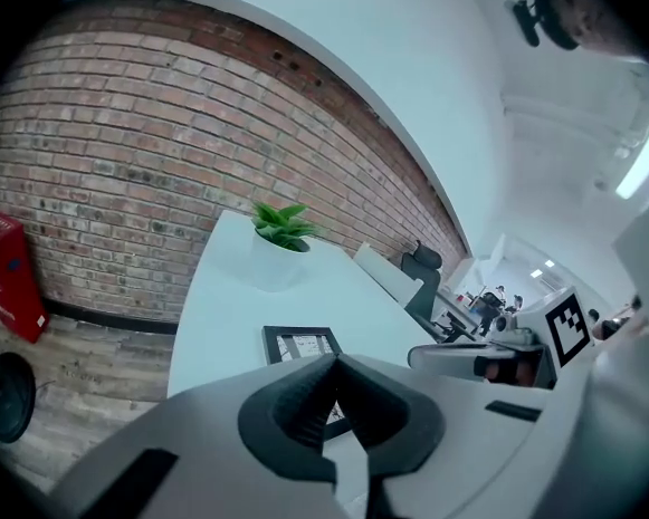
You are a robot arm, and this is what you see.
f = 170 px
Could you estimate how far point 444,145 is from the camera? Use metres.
Close to 0.792 m.
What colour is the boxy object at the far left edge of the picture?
Red
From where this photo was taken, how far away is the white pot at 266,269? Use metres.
It's 0.279 m away.
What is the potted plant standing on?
A white table
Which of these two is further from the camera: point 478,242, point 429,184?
point 478,242
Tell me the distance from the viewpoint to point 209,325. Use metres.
Somewhere near 0.189 m.
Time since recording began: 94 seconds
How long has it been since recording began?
94 seconds
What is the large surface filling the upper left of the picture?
A brick wall
